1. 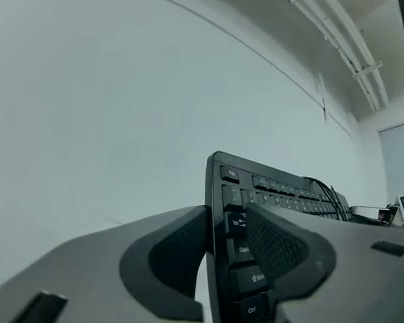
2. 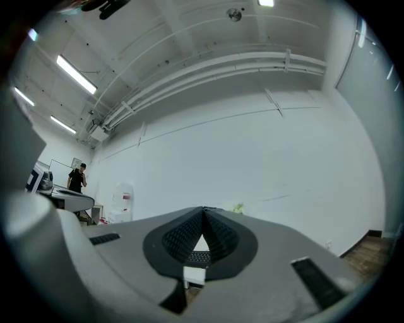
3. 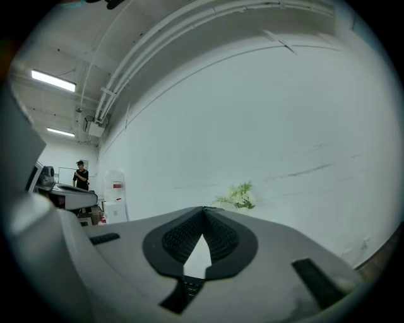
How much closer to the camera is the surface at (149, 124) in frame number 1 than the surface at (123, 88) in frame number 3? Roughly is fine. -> 150 centimetres
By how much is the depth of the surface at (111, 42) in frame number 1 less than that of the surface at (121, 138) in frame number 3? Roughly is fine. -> 109 centimetres
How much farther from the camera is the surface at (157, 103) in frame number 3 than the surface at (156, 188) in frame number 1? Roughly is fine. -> 53 centimetres
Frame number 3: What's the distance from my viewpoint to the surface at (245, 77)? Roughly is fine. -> about 56 centimetres
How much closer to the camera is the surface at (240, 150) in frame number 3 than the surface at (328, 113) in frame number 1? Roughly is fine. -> 59 centimetres
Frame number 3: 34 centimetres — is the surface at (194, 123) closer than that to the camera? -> no
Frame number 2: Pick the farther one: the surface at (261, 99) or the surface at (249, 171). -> the surface at (261, 99)
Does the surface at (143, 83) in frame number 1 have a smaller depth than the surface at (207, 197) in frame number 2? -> yes
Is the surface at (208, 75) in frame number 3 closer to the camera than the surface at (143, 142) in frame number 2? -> yes
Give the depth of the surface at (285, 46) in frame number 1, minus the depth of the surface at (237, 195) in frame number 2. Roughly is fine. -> 18 centimetres
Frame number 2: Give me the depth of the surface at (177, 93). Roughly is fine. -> about 216 centimetres
